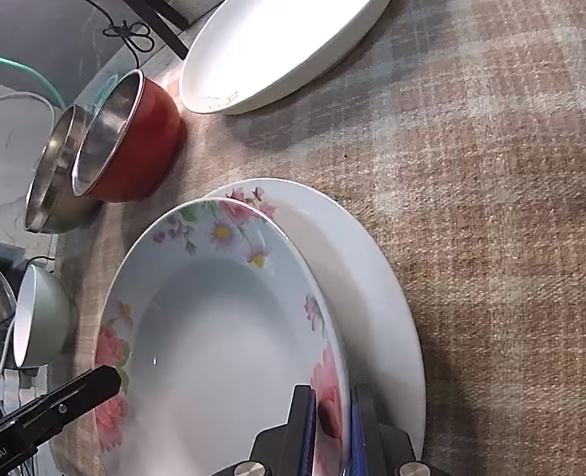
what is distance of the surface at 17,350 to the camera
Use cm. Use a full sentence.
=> The camera depth at the surface at 17,350 is 35.4cm.
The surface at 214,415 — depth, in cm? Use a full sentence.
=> The surface at 214,415 appears at a camera distance of 17.9cm.
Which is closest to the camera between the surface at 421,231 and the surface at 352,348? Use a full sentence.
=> Of the surface at 421,231 and the surface at 352,348, the one in front from the camera's view is the surface at 352,348.
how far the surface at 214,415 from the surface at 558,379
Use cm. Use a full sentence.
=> The surface at 214,415 and the surface at 558,379 are 15.7cm apart.
